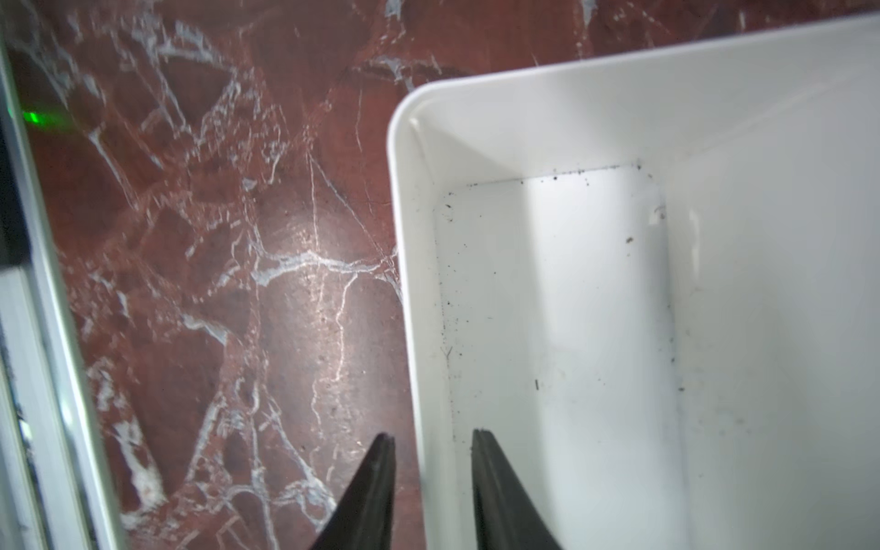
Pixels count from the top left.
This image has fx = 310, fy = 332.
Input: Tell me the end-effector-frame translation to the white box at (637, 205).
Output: Right 10.6cm, up 4.4cm and forward 9.7cm
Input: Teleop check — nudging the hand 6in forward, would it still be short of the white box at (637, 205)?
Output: Nope
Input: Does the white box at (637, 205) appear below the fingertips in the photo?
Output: Nope
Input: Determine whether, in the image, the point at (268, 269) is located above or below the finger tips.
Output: Above
